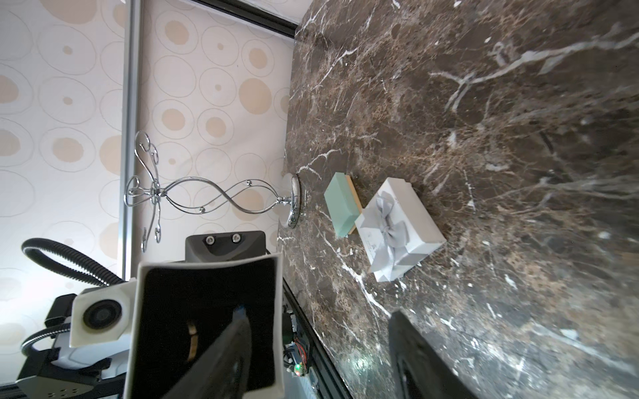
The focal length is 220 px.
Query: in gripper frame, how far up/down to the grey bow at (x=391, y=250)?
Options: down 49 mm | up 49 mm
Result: down 49 mm
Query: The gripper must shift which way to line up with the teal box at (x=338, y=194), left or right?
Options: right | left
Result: right
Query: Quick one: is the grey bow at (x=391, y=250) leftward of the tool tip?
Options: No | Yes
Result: No
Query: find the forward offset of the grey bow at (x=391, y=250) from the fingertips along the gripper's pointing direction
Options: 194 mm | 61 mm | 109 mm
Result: 109 mm
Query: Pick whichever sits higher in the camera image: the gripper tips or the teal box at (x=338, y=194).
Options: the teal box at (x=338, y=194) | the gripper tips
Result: the teal box at (x=338, y=194)
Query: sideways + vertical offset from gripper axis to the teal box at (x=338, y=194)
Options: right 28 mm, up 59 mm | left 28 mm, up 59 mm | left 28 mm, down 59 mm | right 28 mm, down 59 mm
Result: right 28 mm, down 59 mm
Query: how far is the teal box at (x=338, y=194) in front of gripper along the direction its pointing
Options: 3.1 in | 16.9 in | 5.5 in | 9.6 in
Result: 9.6 in
